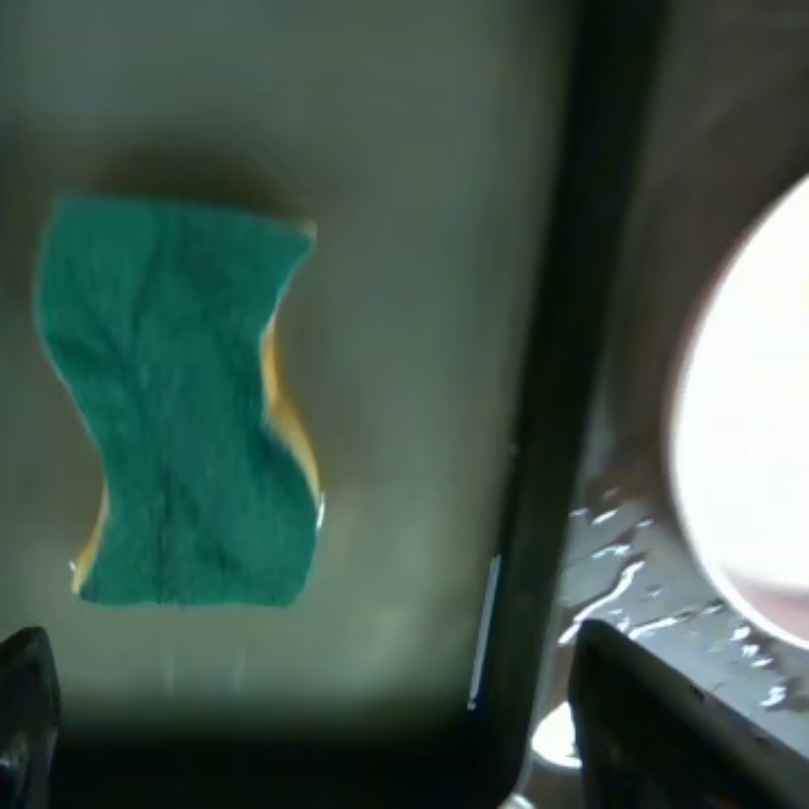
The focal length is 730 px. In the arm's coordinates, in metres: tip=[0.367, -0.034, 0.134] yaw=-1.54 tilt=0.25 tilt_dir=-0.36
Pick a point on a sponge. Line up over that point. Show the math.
Sponge: at (165, 273)
Going straight down, the gripper lands at: (275, 433)
Offset right in the image ≈ -0.029 m
Offset up in the image ≈ 0.046 m
Image right, in the arm's axes = (cos(yaw), sin(yaw)) = (cos(-1.54), sin(-1.54)) = (0.031, -1.000)
Image up, in the arm's axes = (-sin(yaw), cos(yaw)) = (1.000, 0.031)
Move = offset right · image right + offset up · image up = -0.029 · (0.031, -1.000) + 0.046 · (1.000, 0.031) = (0.045, 0.030) m
Goal = tip + move = (0.367, -0.034) + (0.045, 0.030) = (0.412, -0.004) m
Length of the move = √(0.045² + 0.030²) = 0.054 m
Lined up before moving (within 0.02 m)? 0.054 ≥ 0.02, so no
